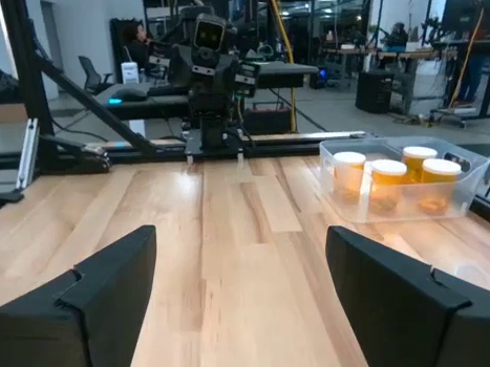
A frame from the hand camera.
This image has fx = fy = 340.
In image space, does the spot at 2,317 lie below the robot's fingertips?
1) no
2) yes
2) yes
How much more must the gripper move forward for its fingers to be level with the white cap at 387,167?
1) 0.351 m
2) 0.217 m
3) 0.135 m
1) 0.351 m
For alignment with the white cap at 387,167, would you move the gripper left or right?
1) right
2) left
1) right
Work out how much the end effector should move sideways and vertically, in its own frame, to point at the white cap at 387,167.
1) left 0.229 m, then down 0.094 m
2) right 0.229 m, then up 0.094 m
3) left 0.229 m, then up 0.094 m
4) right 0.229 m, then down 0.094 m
4) right 0.229 m, then down 0.094 m
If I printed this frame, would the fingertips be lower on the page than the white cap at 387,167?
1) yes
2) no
1) yes
